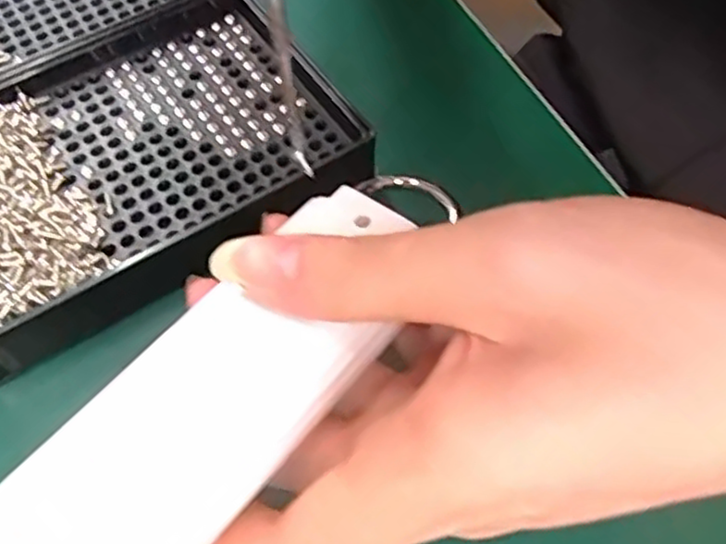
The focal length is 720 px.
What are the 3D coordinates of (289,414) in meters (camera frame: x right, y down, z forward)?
(-0.016, 0.031, 0.159)

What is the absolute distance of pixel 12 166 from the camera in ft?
0.673

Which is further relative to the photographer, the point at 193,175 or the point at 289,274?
the point at 193,175

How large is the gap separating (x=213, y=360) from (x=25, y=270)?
6.4 centimetres

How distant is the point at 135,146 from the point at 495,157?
0.120 meters

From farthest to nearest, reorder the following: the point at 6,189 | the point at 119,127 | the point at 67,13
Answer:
1. the point at 67,13
2. the point at 119,127
3. the point at 6,189

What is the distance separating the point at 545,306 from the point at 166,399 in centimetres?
8.5

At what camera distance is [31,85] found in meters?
0.225

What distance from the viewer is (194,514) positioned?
15.1 centimetres

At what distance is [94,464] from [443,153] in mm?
156

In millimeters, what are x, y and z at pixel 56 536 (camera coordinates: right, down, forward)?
(-63, 54, 146)

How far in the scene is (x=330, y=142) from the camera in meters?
0.224

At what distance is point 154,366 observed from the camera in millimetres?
164

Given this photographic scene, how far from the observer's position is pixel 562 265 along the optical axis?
135mm

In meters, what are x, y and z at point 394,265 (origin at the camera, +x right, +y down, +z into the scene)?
(0.006, -0.002, 0.149)

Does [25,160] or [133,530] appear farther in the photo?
[25,160]

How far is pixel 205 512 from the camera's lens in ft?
0.497

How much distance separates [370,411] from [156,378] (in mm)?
52

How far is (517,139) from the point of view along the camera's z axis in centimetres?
24.7

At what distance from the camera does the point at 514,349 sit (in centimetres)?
13.8

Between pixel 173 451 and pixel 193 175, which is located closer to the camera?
pixel 173 451

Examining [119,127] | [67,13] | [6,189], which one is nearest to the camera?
[6,189]

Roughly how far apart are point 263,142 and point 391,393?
9.1cm
